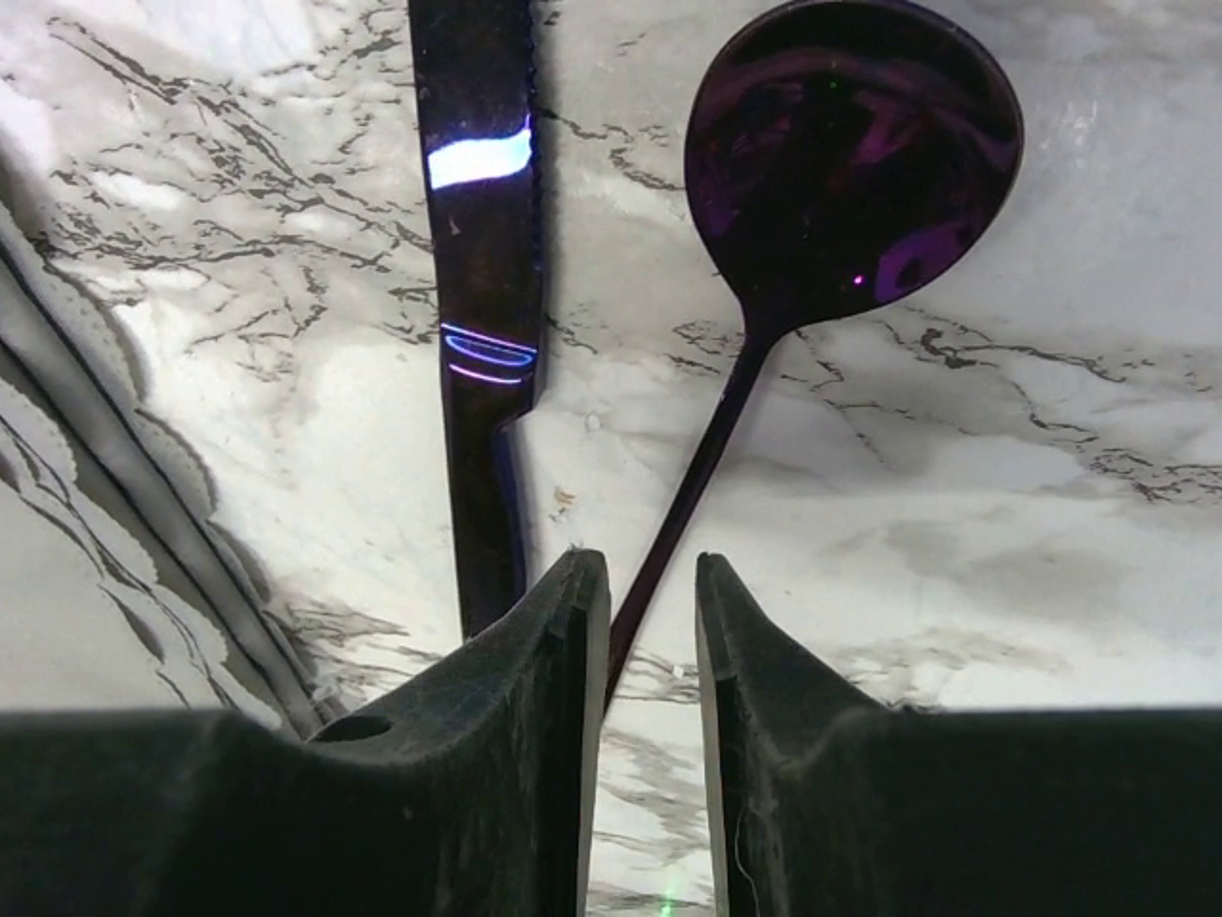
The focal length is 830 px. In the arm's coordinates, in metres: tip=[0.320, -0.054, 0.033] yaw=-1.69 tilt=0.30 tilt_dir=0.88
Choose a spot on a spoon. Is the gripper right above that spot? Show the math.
Spoon: at (856, 115)
Going straight down, the gripper lands at: (680, 489)
Gap right in the image ≈ 0.026 m
Gap up in the image ≈ 0.078 m
Image right, in the arm's axes = (cos(yaw), sin(yaw)) = (cos(-1.69), sin(-1.69)) = (-0.119, -0.993)
Image up, in the arm's axes = (-sin(yaw), cos(yaw)) = (0.993, -0.119)
Move = gap right * image right + gap up * image up = 0.026 * (-0.119, -0.993) + 0.078 * (0.993, -0.119) = (0.074, -0.035) m
Goal = tip + move = (0.320, -0.054) + (0.074, -0.035) = (0.394, -0.089) m
Distance to move = sqrt(0.074^2 + (-0.035)^2) = 0.082 m
Lined up (within 0.02 m)? 0.082 >= 0.02, so no
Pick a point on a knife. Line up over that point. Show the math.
Knife: at (468, 209)
Going straight down, the gripper lands at: (680, 489)
Gap right in the image ≈ -0.031 m
Gap up in the image ≈ 0.058 m
Image right, in the arm's axes = (cos(yaw), sin(yaw)) = (cos(-1.69), sin(-1.69)) = (-0.119, -0.993)
Image up, in the arm's axes = (-sin(yaw), cos(yaw)) = (0.993, -0.119)
Move = gap right * image right + gap up * image up = -0.031 * (-0.119, -0.993) + 0.058 * (0.993, -0.119) = (0.061, 0.024) m
Goal = tip + move = (0.320, -0.054) + (0.061, 0.024) = (0.381, -0.030) m
Distance to move = sqrt(0.061^2 + 0.024^2) = 0.066 m
Lined up to begin with (within 0.02 m)? 0.066 >= 0.02, so no
